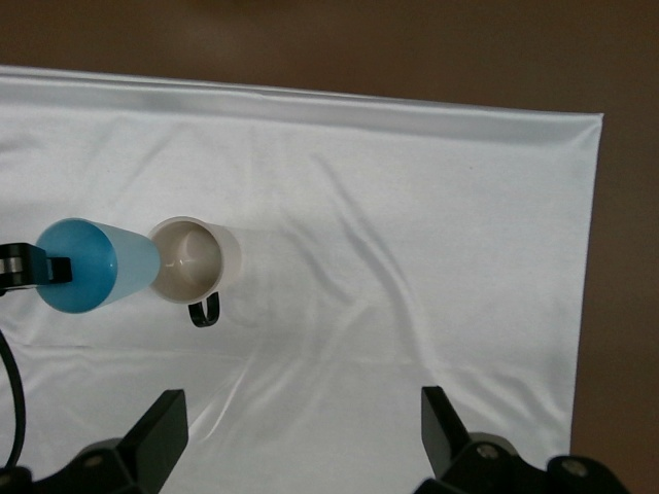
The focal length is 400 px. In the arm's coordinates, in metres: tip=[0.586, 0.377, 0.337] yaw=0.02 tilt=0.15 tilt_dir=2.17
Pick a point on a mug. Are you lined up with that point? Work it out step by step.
Mug: at (196, 260)
Going straight down, the gripper lands at: (342, 297)
Error right in the picture ≈ -0.186 m
Error up in the picture ≈ 0.050 m
Picture right, in the arm's axes = (cos(yaw), sin(yaw)) = (cos(0.02), sin(0.02)) = (1.000, 0.020)
Picture up, in the arm's axes = (-sin(yaw), cos(yaw)) = (-0.020, 1.000)
Move = error right × picture right + error up × picture up = -0.186 × (1.000, 0.020) + 0.050 × (-0.020, 1.000) = (-0.187, 0.046) m
Target = tip + move = (0.586, 0.377) + (-0.187, 0.046) = (0.399, 0.423) m
Length of the move = √((-0.187)² + 0.046²) = 0.193 m
Lined up (within 0.02 m)? 0.193 ≥ 0.02, so no
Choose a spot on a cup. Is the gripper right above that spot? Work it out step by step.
Cup: at (93, 265)
Going straight down, the gripper lands at: (342, 297)
Error right in the picture ≈ -0.185 m
Error up in the picture ≈ 0.052 m
Picture right, in the arm's axes = (cos(yaw), sin(yaw)) = (cos(0.02), sin(0.02)) = (1.000, 0.020)
Picture up, in the arm's axes = (-sin(yaw), cos(yaw)) = (-0.020, 1.000)
Move = error right × picture right + error up × picture up = -0.185 × (1.000, 0.020) + 0.052 × (-0.020, 1.000) = (-0.186, 0.048) m
Target = tip + move = (0.586, 0.377) + (-0.186, 0.048) = (0.400, 0.425) m
Length of the move = √((-0.186)² + 0.048²) = 0.192 m
Lined up (within 0.02 m)? 0.192 ≥ 0.02, so no
